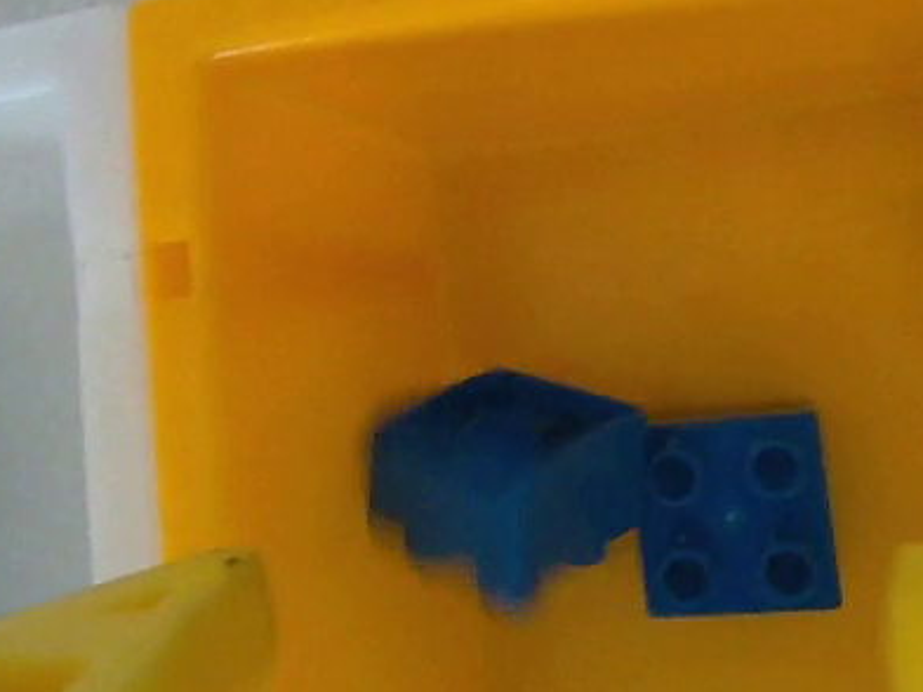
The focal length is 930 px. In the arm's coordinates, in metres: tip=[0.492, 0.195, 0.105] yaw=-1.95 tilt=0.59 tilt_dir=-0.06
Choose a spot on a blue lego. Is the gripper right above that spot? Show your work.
Blue lego: pixel (738, 528)
Where the gripper would land: (644, 503)
Offset right in the image ≈ 0.015 m
Offset up in the image ≈ -0.005 m
Image right, in the arm's axes = (cos(yaw), sin(yaw)) = (cos(-1.95), sin(-1.95)) = (-0.370, -0.929)
Image up, in the arm's axes = (-sin(yaw), cos(yaw)) = (0.929, -0.370)
Move = offset right × image right + offset up × image up = 0.015 × (-0.370, -0.929) + (-0.005) × (0.929, -0.370) = (-0.010, -0.012) m
New position = tip + move = (0.492, 0.195) + (-0.010, -0.012) = (0.482, 0.183) m
Length of the move = √((-0.010)² + (-0.012)²) = 0.016 m
Lined up (within 0.02 m)? 0.016 < 0.02, so yes
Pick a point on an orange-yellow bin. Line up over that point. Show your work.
Orange-yellow bin: pixel (867, 140)
Where the gripper would land: (644, 503)
Offset right in the image ≈ 0.039 m
Offset up in the image ≈ 0.061 m
Image right, in the arm's axes = (cos(yaw), sin(yaw)) = (cos(-1.95), sin(-1.95)) = (-0.370, -0.929)
Image up, in the arm's axes = (-sin(yaw), cos(yaw)) = (0.929, -0.370)
Move = offset right × image right + offset up × image up = 0.039 × (-0.370, -0.929) + 0.061 × (0.929, -0.370) = (0.042, -0.059) m
New position = tip + move = (0.492, 0.195) + (0.042, -0.059) = (0.534, 0.136) m
Length of the move = √(0.042² + (-0.059)²) = 0.072 m
Lined up before the move (within 0.02 m)? 0.072 ≥ 0.02, so no
